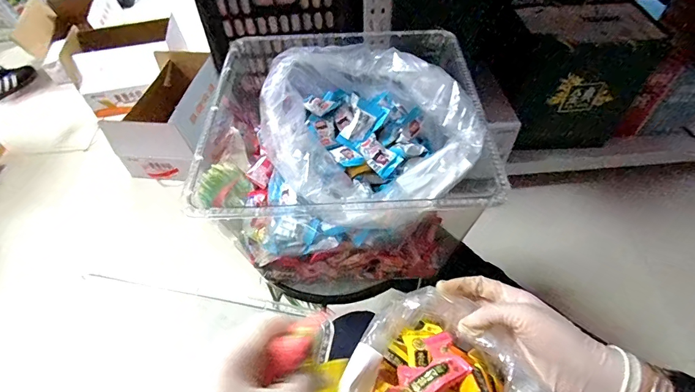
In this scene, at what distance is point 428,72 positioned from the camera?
1.293 ft

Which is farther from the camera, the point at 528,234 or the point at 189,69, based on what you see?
the point at 189,69

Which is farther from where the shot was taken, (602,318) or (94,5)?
(94,5)

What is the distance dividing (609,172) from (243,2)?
3.311 feet

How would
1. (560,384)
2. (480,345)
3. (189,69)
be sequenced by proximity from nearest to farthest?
(560,384)
(480,345)
(189,69)

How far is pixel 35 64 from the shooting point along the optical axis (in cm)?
148.9

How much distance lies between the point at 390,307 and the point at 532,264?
2.960 ft

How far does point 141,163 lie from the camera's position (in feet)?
3.610

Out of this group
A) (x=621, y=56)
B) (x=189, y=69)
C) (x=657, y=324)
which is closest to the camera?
(x=621, y=56)

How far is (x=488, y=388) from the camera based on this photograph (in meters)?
0.335

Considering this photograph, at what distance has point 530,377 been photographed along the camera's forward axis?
33.4 cm

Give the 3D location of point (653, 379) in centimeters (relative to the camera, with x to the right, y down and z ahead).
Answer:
(24.2, 14.5, 30.4)

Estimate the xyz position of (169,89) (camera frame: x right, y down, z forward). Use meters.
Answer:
(-0.583, -0.350, 1.262)

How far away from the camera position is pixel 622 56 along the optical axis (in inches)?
33.95

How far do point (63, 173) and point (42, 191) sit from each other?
77mm

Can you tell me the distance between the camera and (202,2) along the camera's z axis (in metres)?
0.752

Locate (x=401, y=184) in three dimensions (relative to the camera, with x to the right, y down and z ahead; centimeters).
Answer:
(5.3, -1.1, 37.8)

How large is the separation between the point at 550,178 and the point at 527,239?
0.189 m

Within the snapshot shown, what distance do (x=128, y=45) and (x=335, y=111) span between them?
3.857ft

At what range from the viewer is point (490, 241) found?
114.5cm

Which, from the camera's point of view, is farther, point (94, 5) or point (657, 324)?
point (94, 5)

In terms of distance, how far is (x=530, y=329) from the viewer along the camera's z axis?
320 millimetres

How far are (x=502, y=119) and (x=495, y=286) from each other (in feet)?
2.157
